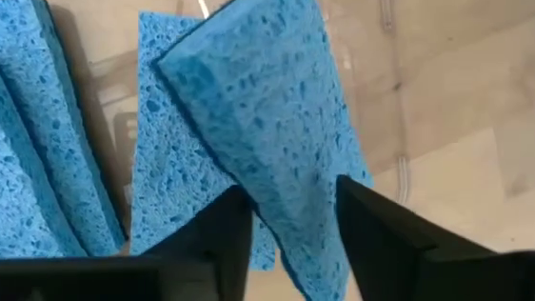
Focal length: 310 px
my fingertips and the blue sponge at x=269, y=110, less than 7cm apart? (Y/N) Y
